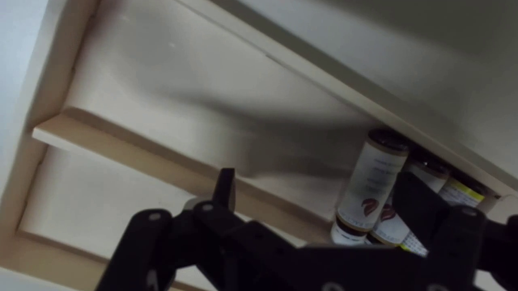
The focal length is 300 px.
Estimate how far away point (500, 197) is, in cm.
17.7
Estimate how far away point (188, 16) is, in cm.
13.8
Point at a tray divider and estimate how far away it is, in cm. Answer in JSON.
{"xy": [133, 151], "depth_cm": 16.1}
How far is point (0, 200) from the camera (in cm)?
14.6
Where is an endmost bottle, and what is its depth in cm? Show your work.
Location: (372, 182)
Endpoints: (349, 181), (387, 197)
Span in pixels = sqrt((387 - 349)^2 + (197 - 181)^2) = 41 px
True span: about 2.3 cm
Depth = focal length * true span / span in pixels = 300 * 2.3 / 41 = 16.8 cm
